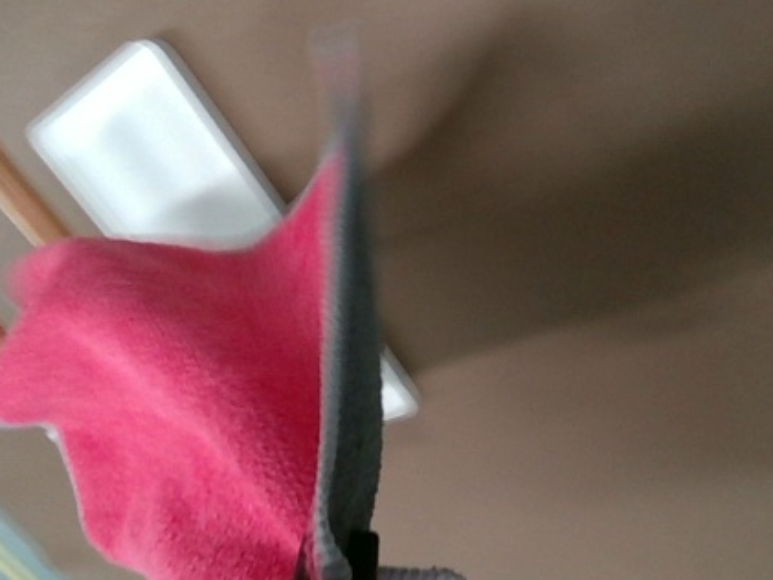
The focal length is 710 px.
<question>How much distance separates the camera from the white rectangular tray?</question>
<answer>Seen from the camera, the white rectangular tray lies at a depth of 356 mm.</answer>
